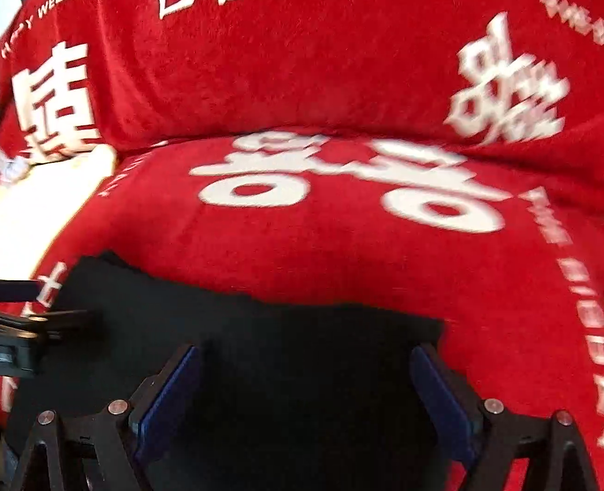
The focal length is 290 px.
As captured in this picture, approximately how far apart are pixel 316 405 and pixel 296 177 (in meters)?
0.244

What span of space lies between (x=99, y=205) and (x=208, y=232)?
22.5 cm

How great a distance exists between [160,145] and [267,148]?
22.5 cm

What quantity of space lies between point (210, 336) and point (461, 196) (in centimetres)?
28.0

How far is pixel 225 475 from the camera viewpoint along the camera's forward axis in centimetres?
9.1

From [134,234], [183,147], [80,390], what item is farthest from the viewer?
[183,147]

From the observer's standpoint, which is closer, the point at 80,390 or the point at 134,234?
the point at 80,390

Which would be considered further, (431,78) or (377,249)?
(431,78)

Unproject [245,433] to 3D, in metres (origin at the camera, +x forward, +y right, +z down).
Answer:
(0.104, -0.025, 0.082)

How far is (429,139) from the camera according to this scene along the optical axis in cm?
34.5

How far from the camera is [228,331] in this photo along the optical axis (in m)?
0.133

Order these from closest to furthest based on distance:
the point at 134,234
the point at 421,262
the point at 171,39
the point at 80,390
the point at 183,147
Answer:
the point at 80,390, the point at 421,262, the point at 134,234, the point at 171,39, the point at 183,147

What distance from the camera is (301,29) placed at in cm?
27.9

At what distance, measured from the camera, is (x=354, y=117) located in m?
0.350

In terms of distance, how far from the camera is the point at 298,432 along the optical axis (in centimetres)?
10.3

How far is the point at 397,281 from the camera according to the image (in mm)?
202

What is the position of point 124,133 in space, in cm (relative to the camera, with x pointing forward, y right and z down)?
(43.5, -33.4, -21.9)

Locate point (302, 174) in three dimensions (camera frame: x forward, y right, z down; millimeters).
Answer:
(311, 0, -79)

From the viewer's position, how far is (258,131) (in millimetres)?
409

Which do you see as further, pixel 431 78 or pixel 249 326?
pixel 431 78

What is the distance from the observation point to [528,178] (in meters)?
0.305

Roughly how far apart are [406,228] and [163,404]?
22.6 cm

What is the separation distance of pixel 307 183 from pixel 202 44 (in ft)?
0.858
